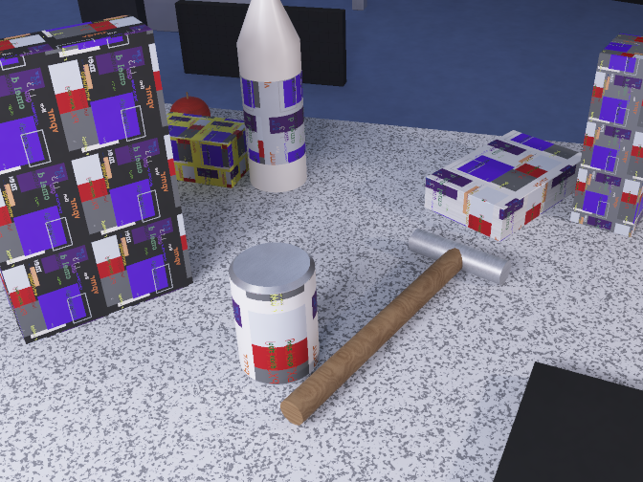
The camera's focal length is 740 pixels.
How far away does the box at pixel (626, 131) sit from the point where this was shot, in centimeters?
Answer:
78.8 centimeters.
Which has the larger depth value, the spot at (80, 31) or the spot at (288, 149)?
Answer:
The spot at (288, 149).
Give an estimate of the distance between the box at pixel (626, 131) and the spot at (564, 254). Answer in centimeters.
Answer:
14.7 centimeters.
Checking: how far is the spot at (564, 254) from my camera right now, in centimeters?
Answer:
81.9 centimeters.
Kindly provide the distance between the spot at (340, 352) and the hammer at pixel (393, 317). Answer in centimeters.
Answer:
7.1 centimeters.
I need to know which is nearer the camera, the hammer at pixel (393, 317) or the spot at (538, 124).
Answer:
The hammer at pixel (393, 317).
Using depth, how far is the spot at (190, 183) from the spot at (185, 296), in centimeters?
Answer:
25.1 centimeters.
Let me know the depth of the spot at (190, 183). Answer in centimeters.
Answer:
98.8 centimeters.
